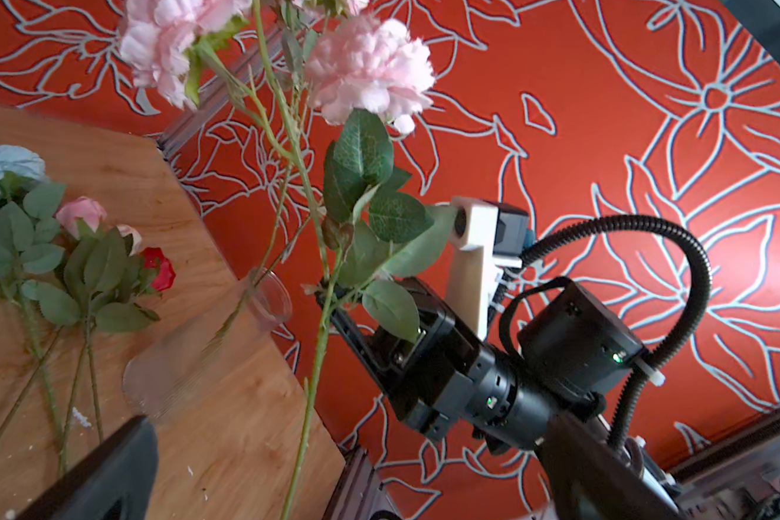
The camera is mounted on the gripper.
Relative to the jaws, the side-to-side position of the pink bloom at column 367, row 68 is 14 mm to the right.
The lateral move that lines the hand up with the vase at column 195, row 356 is 167 mm to the left.
To be aimed dead at the pink bloom at column 367, row 68, I should move in my camera view up.
